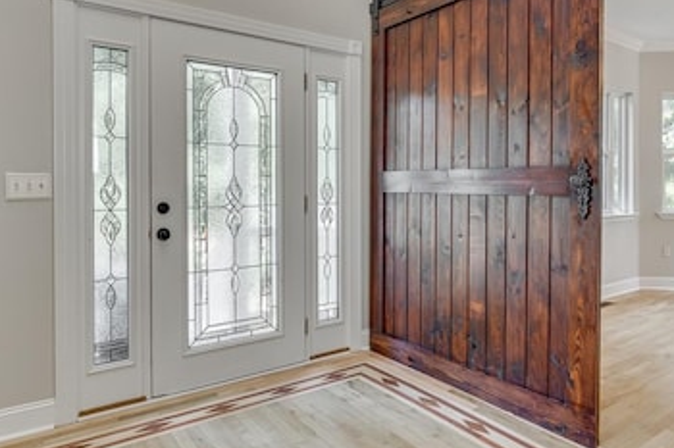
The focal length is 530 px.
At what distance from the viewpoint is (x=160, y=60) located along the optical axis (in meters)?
2.84

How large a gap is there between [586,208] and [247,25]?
2109mm

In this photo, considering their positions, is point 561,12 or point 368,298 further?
point 368,298

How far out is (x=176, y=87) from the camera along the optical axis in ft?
9.46

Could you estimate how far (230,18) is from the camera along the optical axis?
301 centimetres

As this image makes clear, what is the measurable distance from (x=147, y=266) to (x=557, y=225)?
2056 millimetres

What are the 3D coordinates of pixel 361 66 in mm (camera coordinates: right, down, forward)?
(176, -1077, 3530)

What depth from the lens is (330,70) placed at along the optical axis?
11.3ft

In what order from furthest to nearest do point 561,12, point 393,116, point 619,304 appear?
point 619,304 > point 393,116 > point 561,12

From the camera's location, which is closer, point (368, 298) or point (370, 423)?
point (370, 423)

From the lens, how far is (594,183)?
7.12 ft

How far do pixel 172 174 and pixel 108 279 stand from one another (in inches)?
23.9

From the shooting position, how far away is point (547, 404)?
2453 mm

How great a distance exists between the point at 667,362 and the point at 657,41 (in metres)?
3.74

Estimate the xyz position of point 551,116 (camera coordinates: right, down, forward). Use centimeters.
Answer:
(100, -50, 235)

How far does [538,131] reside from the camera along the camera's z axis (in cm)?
242

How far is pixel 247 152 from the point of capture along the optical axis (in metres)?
3.15

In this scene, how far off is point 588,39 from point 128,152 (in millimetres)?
2264

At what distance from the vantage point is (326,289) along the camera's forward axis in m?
3.59

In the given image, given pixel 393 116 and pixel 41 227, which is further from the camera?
pixel 393 116

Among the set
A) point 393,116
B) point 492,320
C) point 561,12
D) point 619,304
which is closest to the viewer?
point 561,12

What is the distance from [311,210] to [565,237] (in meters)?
1.62

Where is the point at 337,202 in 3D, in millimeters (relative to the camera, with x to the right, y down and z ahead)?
(24, -153, 3568)
